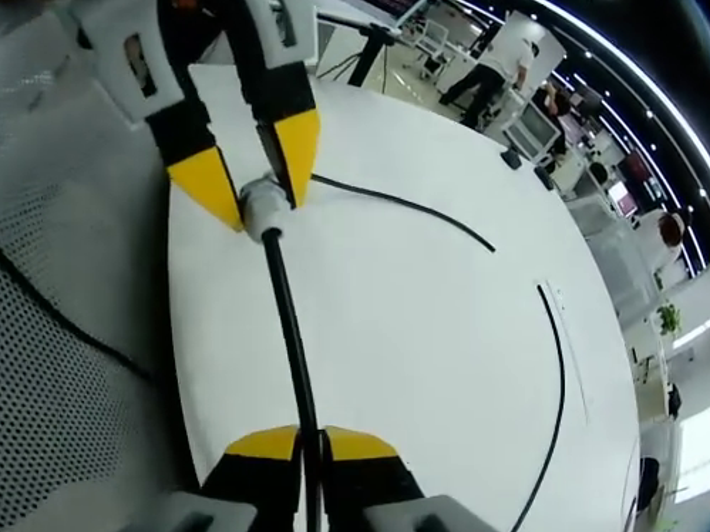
Depth reading at the spot at (507,352)? Round it. Tell me briefly. Approximately 0.32 meters.
The spot at (465,285) closer than 0.6 meters to the lens? yes
Seen from the camera, which is farther off, the spot at (145,430) or the spot at (182,438)? Tell me briefly. Probably the spot at (182,438).
For this image, is the camera closer to the spot at (409,67) or not, when compared with the spot at (194,465)? no
What's the range from the camera to the spot at (141,205)? Round it. Tell me briefly. Close to 0.20 meters.
How far is the spot at (145,430) from the spot at (141,205)? Round it. Tell me briefly. 0.18 meters
Measure the straight-line distance from the spot at (465,285) to the spot at (507,352). Round it. Tell me briefly. 0.10 meters
